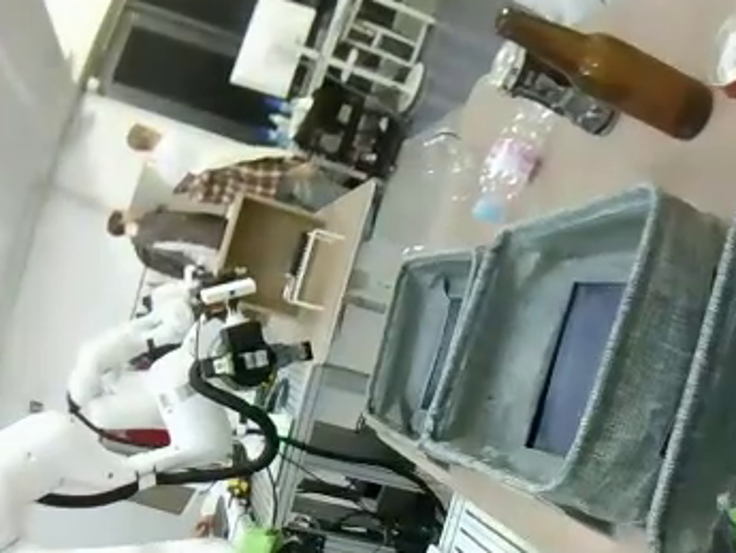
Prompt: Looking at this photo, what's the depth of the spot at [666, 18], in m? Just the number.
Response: 0.710

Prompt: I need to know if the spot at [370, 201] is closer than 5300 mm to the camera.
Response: yes

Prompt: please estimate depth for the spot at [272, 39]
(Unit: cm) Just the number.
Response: 559.8

